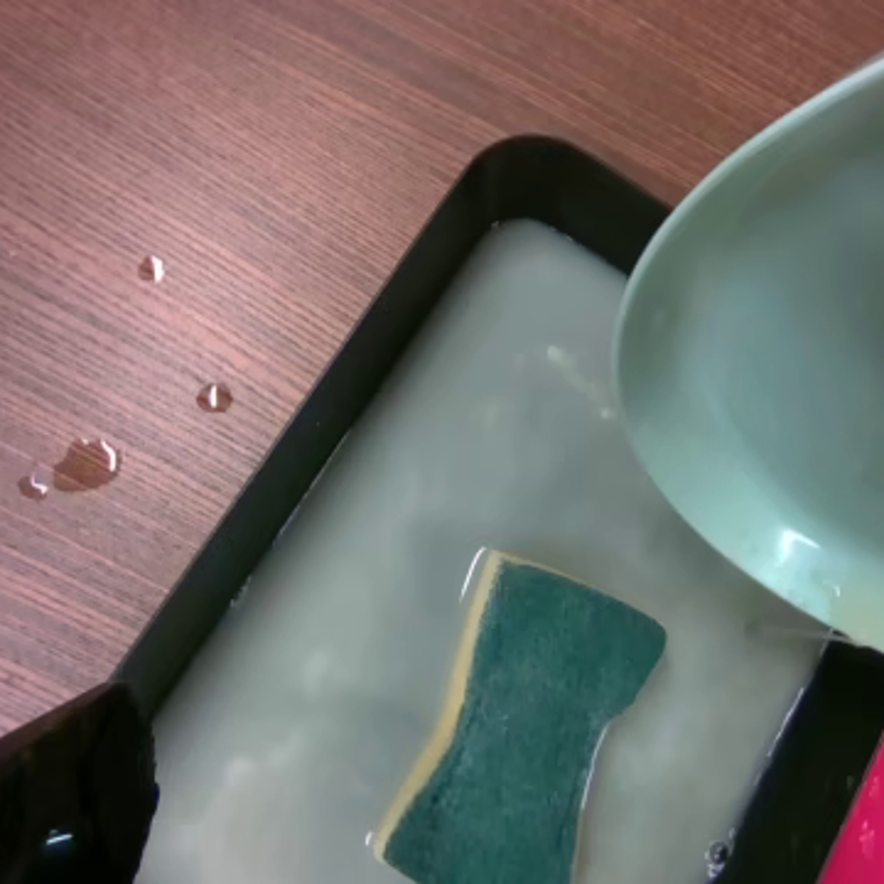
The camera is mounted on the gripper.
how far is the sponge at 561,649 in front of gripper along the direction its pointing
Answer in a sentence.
Along the tool axis, the sponge at 561,649 sits beyond the tool tip by 10.6 centimeters.
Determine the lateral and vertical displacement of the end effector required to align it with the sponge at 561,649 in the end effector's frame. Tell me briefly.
Shift 0.4 centimeters to the right and 7.9 centimeters down.
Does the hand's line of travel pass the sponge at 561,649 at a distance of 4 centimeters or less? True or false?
False.
